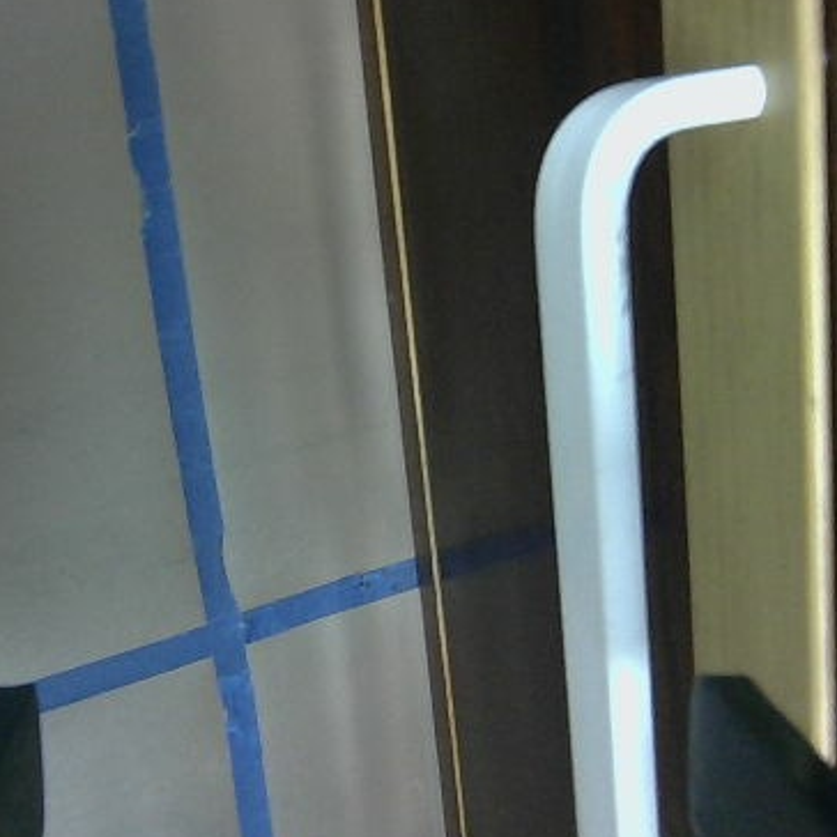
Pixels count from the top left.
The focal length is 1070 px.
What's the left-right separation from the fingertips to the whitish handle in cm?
Right 3.4 centimetres
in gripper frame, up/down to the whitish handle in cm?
Up 8.3 centimetres
